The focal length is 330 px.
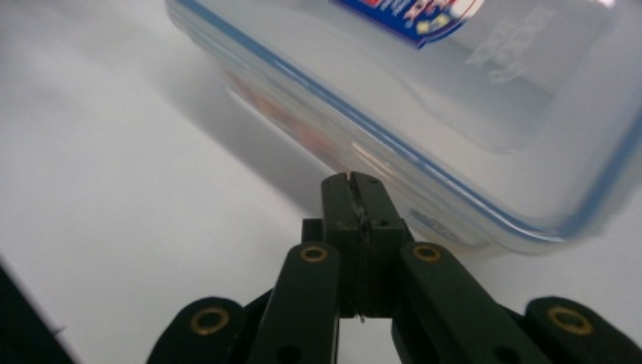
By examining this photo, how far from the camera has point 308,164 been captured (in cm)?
18.0

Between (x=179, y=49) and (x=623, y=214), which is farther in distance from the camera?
(x=179, y=49)

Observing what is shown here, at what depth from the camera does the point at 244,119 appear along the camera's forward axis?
7.63 inches

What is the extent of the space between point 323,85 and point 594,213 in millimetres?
89

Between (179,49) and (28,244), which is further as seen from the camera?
(179,49)

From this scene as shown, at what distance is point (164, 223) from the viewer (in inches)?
6.73

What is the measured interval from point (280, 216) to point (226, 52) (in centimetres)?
8.1

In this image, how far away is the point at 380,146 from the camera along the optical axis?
10.4 cm

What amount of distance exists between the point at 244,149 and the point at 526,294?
157 millimetres

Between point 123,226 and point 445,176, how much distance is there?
161 mm

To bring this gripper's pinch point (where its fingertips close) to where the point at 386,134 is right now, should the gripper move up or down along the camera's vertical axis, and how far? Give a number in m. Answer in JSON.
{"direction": "up", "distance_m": 0.021}

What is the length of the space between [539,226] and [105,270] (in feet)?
0.609

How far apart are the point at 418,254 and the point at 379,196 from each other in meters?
0.023

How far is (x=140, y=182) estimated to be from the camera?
18.1 cm

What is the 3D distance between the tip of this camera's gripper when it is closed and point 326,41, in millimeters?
57

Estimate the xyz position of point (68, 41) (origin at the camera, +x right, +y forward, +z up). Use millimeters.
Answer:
(-173, 225, 96)

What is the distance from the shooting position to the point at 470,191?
9.5 centimetres

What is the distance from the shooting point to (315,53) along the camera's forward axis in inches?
4.60

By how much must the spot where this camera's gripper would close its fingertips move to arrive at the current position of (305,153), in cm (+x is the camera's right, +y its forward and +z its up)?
(-1.7, 7.0, 2.2)

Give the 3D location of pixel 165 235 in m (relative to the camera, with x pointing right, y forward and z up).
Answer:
(-0.079, 0.168, -0.028)

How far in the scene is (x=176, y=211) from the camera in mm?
173

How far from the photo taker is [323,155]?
0.545ft

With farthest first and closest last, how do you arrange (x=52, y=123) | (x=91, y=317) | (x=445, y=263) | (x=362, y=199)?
(x=52, y=123) > (x=91, y=317) > (x=362, y=199) > (x=445, y=263)

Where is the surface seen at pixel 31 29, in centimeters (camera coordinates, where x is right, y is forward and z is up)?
(-20.4, 23.1, 10.7)

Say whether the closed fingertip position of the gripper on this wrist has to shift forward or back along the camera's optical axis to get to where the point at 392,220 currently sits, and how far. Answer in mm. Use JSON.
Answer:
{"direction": "back", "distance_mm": 31}

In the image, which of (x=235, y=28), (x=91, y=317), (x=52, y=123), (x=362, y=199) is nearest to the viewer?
(x=362, y=199)
